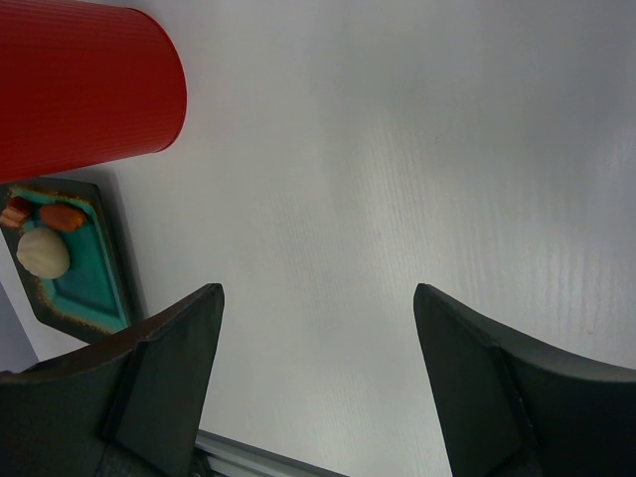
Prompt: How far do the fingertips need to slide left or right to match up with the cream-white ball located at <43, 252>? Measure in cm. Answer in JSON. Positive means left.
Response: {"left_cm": 29.6}

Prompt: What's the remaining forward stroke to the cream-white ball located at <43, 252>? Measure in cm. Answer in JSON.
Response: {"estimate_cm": 17.7}

